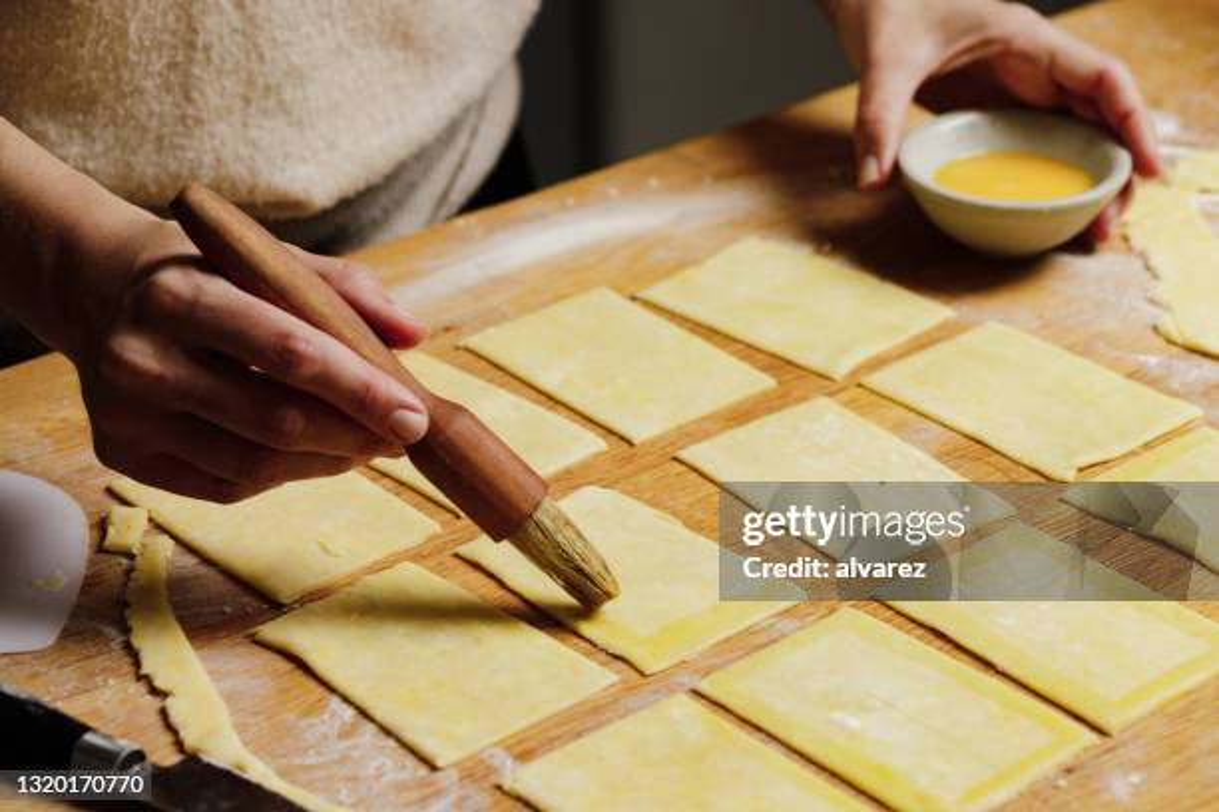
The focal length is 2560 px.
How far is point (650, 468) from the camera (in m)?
0.919
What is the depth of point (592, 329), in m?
0.997
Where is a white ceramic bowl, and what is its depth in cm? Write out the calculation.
Pixel: (1010, 213)
Edge pixels: (903, 174), (1124, 182)
Apparent size = √((1124 - 903)² + (182 - 174)²) = 221 px
True size ≈ 9.1 cm
Depth = focal length · true size / apparent size = 2560 · 9.1 / 221 = 105.4 cm
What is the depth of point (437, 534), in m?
0.888
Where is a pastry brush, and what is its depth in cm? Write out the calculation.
Pixel: (449, 422)
Edge pixels: (186, 188), (616, 594)
Apparent size = √((616 - 186)² + (594 - 188)²) = 591 px
True size ≈ 19.0 cm
Depth = focal length · true size / apparent size = 2560 · 19.0 / 591 = 82.3 cm
